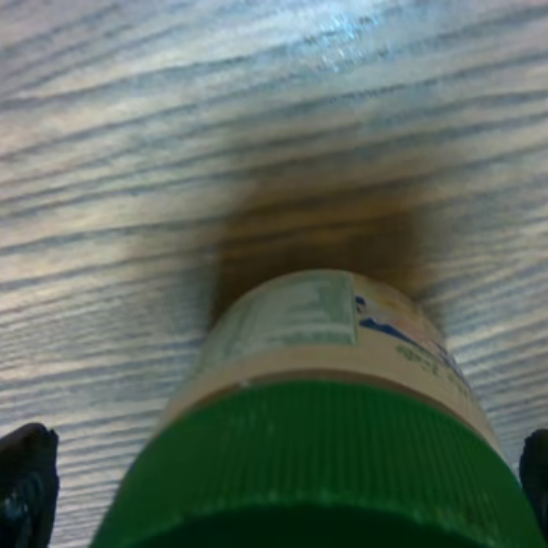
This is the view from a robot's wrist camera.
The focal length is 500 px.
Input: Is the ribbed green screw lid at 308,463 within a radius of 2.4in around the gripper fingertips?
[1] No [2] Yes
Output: [2] Yes
